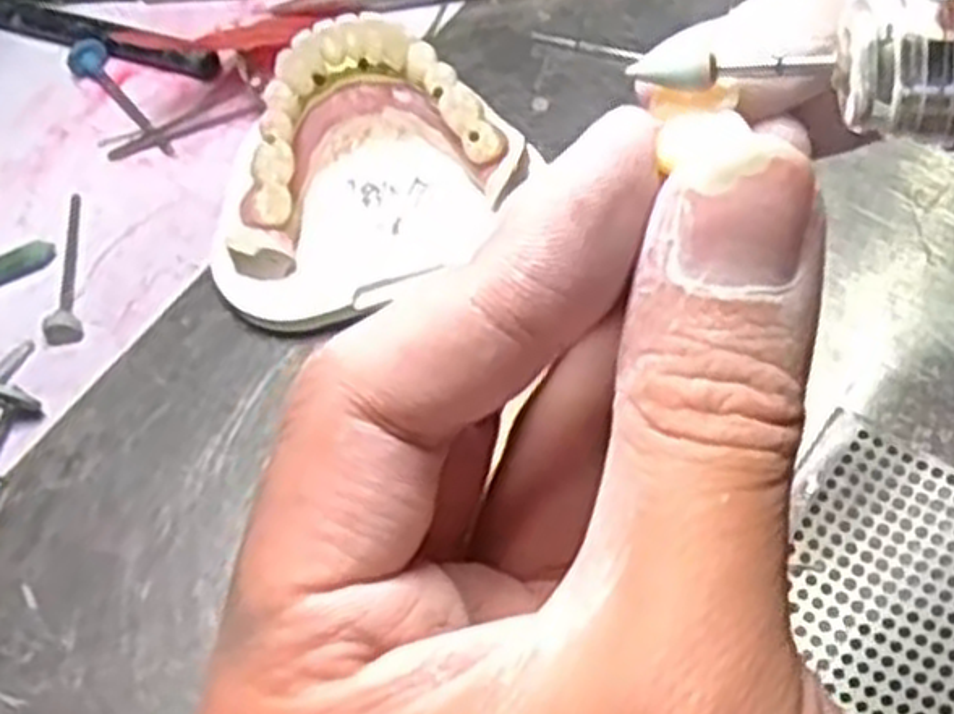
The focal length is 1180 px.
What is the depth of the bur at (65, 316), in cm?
29.7
